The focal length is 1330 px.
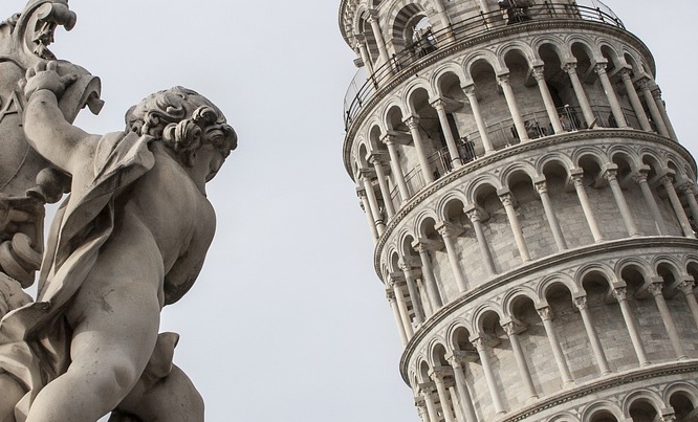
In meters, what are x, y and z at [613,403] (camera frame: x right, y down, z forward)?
(6.04, 4.41, 30.47)

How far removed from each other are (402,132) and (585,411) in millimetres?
9930

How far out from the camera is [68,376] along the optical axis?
3125 mm

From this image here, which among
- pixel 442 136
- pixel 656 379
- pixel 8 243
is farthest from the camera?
pixel 442 136

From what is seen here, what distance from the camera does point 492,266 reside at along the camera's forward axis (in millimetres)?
33148

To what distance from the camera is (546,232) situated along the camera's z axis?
3351cm

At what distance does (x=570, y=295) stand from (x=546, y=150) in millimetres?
3959

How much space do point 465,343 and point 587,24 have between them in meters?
9.79

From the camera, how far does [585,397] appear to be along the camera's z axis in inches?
1206

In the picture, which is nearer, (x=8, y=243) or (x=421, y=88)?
(x=8, y=243)

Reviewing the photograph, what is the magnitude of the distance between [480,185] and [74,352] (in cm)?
3078

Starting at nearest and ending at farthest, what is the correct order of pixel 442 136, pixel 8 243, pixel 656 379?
1. pixel 8 243
2. pixel 656 379
3. pixel 442 136

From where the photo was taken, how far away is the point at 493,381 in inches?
1273

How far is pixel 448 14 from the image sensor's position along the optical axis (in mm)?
37206

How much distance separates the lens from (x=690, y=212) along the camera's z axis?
35.5 meters

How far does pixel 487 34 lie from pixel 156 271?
3289cm

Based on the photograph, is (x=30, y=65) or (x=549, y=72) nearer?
(x=30, y=65)

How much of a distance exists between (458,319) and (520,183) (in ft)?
13.1

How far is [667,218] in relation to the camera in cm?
3483

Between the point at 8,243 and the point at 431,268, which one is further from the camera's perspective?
the point at 431,268

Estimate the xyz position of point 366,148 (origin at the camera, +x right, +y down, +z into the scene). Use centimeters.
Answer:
(48, -176, 3714)

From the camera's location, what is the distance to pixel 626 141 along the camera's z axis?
114 feet

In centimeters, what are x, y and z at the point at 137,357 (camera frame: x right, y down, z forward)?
(-53, 37, 330)
